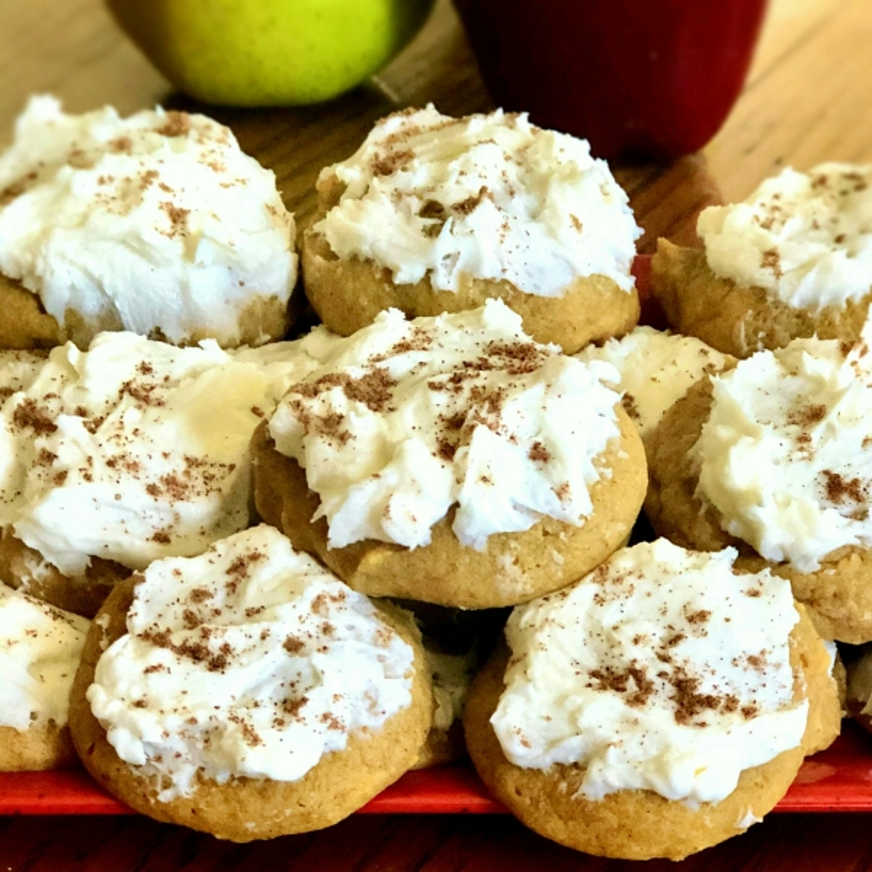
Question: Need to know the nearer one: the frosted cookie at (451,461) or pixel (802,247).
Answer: the frosted cookie at (451,461)

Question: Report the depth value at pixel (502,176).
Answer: 28.8 centimeters

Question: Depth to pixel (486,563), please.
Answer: 24.1 centimeters

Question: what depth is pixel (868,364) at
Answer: 27.1 centimeters

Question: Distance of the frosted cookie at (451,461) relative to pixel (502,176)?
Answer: 7.4 centimeters

